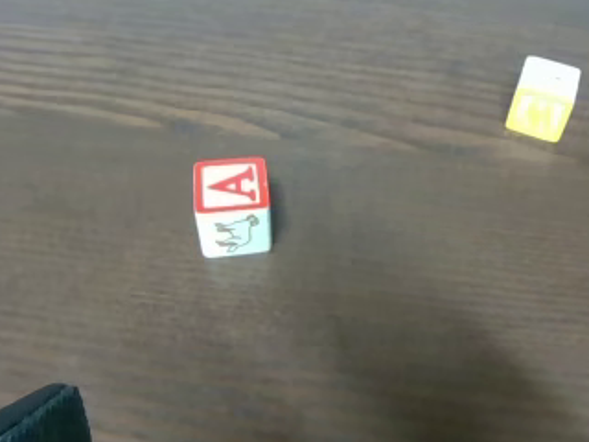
how far away is the surface at 2,291 from the camera in this shot
Reply in plain English.
The distance between the lens and the surface at 2,291 is 25.6 cm.
Depth reading at the surface at 313,172? Reply in plain English.
The range from the camera to the surface at 313,172 is 29.9 cm.
Which of the two, the surface at 15,10 or the surface at 426,179, is further from the camera? Reply in plain English.
Between the surface at 15,10 and the surface at 426,179, the greater distance from the camera belongs to the surface at 15,10.
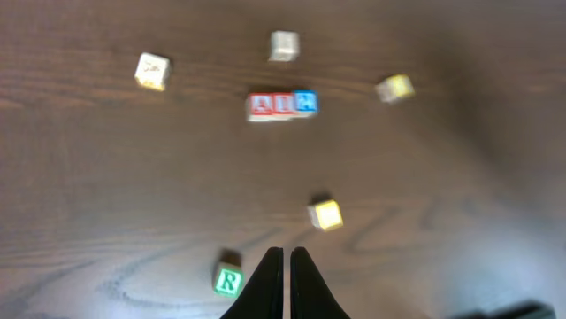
how far away is the surface at 447,213 from the camera in this shot
Reply in plain English.
The distance between the lens and the surface at 447,213 is 48.1 cm.
Depth reading at the surface at 122,303? Reply in plain English.
The range from the camera to the surface at 122,303 is 32.7 cm.
Which of the two, the surface at 194,40 or the surface at 467,217, is further from the camera? Reply in plain English.
Between the surface at 194,40 and the surface at 467,217, the greater distance from the camera belongs to the surface at 467,217.
